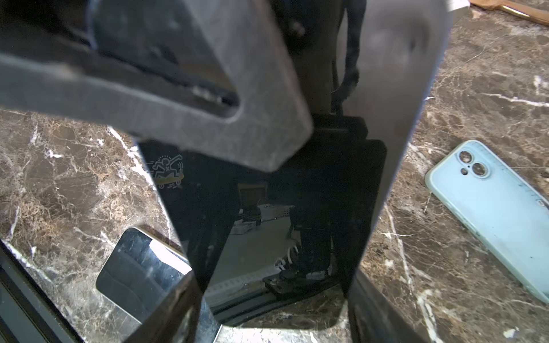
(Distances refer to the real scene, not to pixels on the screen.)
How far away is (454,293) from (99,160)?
439mm

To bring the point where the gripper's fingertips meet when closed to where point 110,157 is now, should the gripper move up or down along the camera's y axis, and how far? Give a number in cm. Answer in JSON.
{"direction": "up", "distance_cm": 6.6}

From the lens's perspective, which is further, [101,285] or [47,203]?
[47,203]

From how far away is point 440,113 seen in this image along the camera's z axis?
239 millimetres

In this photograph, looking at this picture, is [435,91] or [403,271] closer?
[403,271]

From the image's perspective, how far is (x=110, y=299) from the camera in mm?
208

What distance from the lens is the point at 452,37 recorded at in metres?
0.267

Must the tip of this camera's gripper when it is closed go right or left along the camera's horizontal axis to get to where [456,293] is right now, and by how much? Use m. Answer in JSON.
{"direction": "right", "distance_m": 0.180}

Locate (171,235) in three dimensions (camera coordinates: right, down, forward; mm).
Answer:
(-121, 72, 225)

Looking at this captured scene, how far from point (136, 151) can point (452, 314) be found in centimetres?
39.6

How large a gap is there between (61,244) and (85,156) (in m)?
0.108

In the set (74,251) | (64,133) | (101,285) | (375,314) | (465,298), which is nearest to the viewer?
(375,314)

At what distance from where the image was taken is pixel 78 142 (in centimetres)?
27.0

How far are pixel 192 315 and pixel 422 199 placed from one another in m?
0.241

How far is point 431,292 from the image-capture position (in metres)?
0.190

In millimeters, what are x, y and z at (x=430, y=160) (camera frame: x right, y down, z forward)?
(182, -11, 225)

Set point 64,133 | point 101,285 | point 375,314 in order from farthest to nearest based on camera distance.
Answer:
point 64,133, point 101,285, point 375,314

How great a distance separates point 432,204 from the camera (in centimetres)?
21.2

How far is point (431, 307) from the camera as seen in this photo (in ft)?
0.612

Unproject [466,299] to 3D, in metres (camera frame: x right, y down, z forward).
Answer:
(0.187, 0.118, 0.186)

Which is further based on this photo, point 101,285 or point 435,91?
point 435,91

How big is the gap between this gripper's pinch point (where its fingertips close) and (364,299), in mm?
41

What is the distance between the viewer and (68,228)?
239mm

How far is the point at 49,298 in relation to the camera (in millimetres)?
219

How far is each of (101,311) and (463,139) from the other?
453 mm

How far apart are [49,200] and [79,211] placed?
0.048 metres

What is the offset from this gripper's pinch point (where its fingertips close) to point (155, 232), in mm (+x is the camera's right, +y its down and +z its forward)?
(-140, 19, 134)
